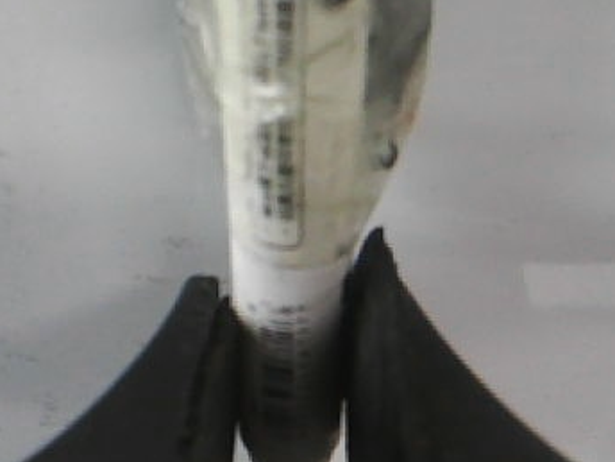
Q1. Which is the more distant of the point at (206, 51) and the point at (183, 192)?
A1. The point at (183, 192) is farther.

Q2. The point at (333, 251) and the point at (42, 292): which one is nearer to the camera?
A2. the point at (333, 251)

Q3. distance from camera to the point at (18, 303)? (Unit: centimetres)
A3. The camera is 13.8 cm from the point at (18, 303).

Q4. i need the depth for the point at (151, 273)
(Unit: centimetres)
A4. Estimated at 13.6 cm.

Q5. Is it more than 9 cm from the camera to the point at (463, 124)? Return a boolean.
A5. True

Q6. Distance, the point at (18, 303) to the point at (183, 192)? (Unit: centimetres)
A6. Looks like 3.3 cm.

